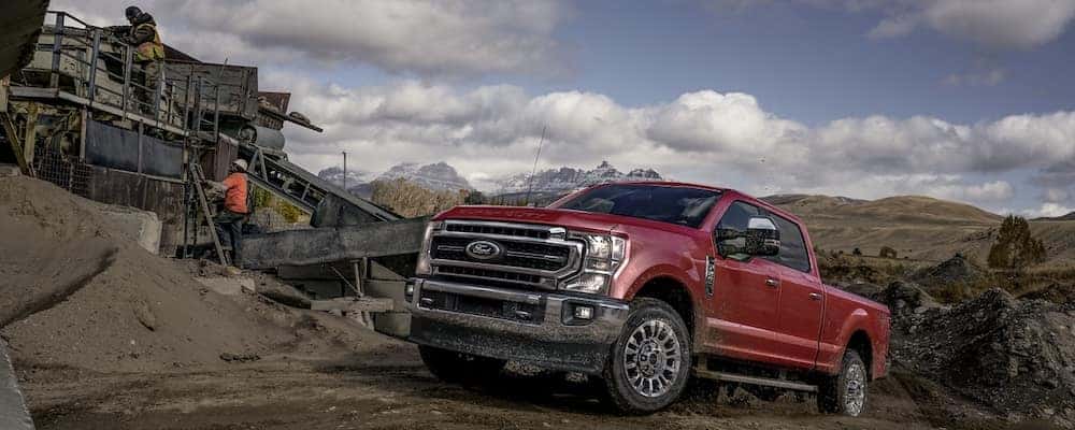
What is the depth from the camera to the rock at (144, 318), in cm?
1010.9
